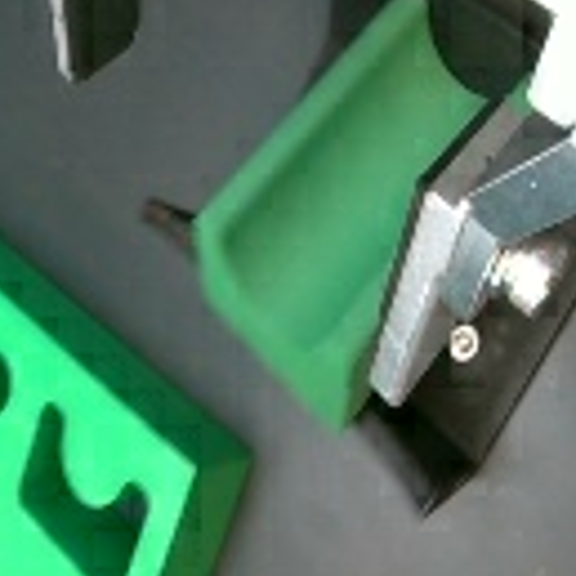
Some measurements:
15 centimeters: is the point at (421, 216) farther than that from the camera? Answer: Nope.
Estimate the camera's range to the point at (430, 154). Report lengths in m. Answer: I'd estimate 0.242 meters.
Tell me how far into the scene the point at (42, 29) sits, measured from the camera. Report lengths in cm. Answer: That's 36.3 centimeters.
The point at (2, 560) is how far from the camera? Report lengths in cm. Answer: It's about 29.1 centimeters away.
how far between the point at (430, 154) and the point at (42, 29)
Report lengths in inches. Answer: Estimated: 8.9 inches.
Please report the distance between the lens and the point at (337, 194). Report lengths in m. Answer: Its depth is about 0.230 meters.
